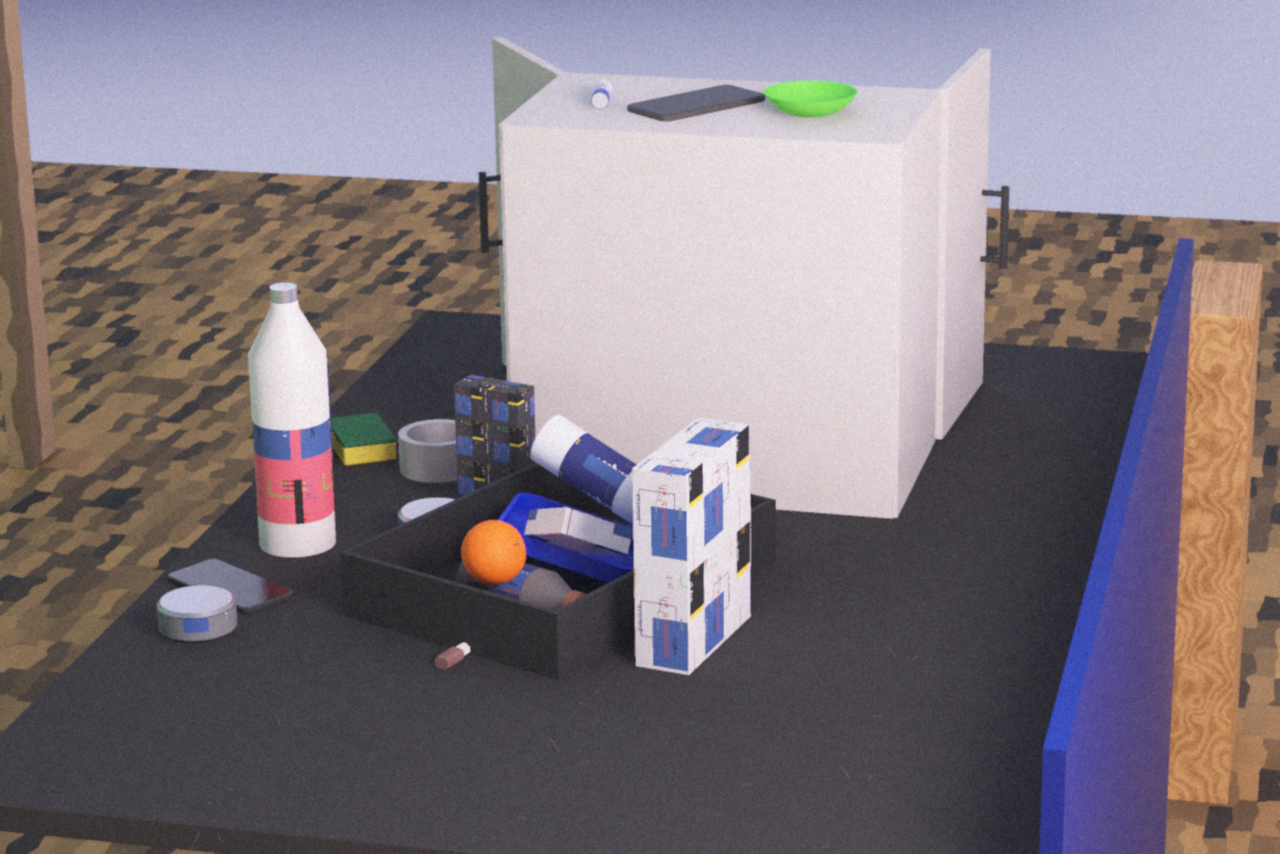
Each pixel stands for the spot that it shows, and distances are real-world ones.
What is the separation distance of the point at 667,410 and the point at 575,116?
0.363 metres

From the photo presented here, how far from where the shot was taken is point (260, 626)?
3.333 meters

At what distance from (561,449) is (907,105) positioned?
0.599 m

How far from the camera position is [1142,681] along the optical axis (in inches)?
143.34

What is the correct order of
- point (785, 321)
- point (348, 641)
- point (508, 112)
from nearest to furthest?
point (348, 641), point (785, 321), point (508, 112)

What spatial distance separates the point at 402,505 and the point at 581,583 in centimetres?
33.9

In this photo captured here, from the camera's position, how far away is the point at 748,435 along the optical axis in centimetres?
326.3

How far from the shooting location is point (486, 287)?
24.115ft

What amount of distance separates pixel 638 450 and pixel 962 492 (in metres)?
0.393

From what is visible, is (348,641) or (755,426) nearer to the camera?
(348,641)

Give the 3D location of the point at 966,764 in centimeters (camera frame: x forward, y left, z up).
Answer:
(298.6, -31.8, -32.9)

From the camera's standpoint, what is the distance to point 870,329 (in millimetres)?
3536

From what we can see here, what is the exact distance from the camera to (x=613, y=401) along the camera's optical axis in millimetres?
3648

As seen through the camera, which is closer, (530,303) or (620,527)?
(620,527)

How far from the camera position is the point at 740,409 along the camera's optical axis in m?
3.610

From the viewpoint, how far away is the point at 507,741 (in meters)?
3.051

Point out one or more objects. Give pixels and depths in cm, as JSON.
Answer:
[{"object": "bowl", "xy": [810, 97], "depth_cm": 363.9}]

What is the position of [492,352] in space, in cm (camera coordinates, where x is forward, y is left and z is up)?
(421.8, 20.3, 10.3)
